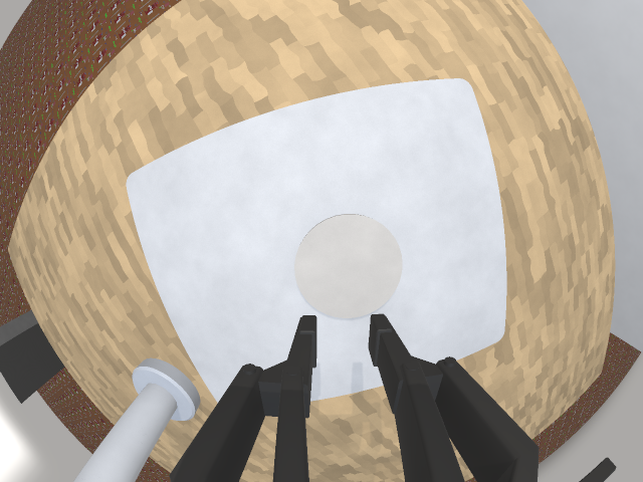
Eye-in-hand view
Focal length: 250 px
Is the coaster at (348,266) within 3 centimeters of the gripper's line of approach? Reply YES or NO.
YES
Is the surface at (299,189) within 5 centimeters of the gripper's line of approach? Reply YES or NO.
NO
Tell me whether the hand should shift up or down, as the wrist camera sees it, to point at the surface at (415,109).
Direction: up.
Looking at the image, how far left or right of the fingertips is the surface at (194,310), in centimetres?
My estimate is 13.2 centimeters left.
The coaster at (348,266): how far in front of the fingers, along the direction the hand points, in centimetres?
About 7.8 centimeters along the axis.
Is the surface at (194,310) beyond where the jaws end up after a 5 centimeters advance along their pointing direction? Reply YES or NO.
YES
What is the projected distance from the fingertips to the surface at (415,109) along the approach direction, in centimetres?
Around 7.9 centimeters forward.
